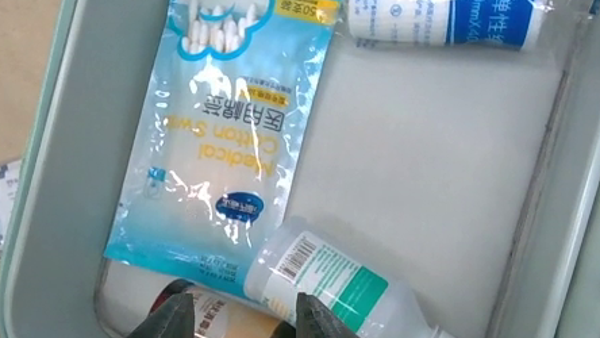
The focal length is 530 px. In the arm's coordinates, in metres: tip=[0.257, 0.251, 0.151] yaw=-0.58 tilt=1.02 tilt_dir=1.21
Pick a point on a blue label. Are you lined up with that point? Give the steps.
Blue label: at (493, 7)
Spot straight below the gripper: (328, 303)
Error right in the picture ≈ 0.079 m
Error up in the picture ≈ 0.124 m
Picture right, in the arm's axes = (cos(yaw), sin(yaw)) = (cos(-0.58), sin(-0.58)) = (0.836, -0.548)
Picture up, in the arm's axes = (-sin(yaw), cos(yaw)) = (0.548, 0.836)
Move = error right × picture right + error up × picture up = 0.079 × (0.836, -0.548) + 0.124 × (0.548, 0.836) = (0.134, 0.060) m
Target = tip + move = (0.257, 0.251) + (0.134, 0.060) = (0.391, 0.311) m
Distance to move = √(0.134² + 0.060²) = 0.147 m
Lined up (within 0.02 m)? 0.147 ≥ 0.02, so no
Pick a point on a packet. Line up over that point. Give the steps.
Packet: at (250, 25)
Spot straight below the gripper: (328, 303)
Error right in the picture ≈ -0.034 m
Error up in the picture ≈ 0.141 m
Picture right, in the arm's axes = (cos(yaw), sin(yaw)) = (cos(-0.58), sin(-0.58)) = (0.836, -0.548)
Picture up, in the arm's axes = (-sin(yaw), cos(yaw)) = (0.548, 0.836)
Move = error right × picture right + error up × picture up = -0.034 × (0.836, -0.548) + 0.141 × (0.548, 0.836) = (0.049, 0.137) m
Target = tip + move = (0.257, 0.251) + (0.049, 0.137) = (0.306, 0.388) m
Distance to move = √(0.049² + 0.137²) = 0.145 m
Already lined up (within 0.02 m)? 0.145 ≥ 0.02, so no
